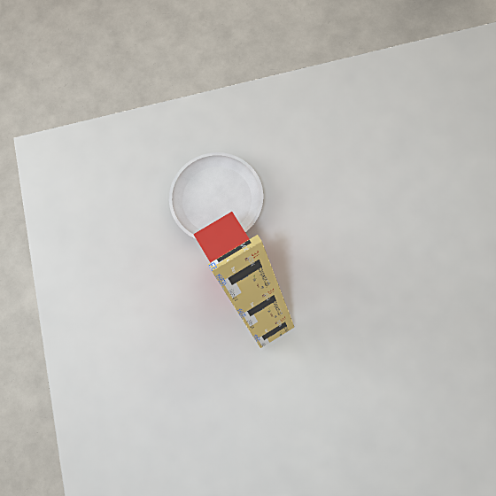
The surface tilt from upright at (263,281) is 20 deg.
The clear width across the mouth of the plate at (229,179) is 0.138 meters.
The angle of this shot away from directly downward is 12 deg.
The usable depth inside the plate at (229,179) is 0.014 meters.
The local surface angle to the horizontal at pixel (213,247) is 0 deg.
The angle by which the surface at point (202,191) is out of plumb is 90 deg.
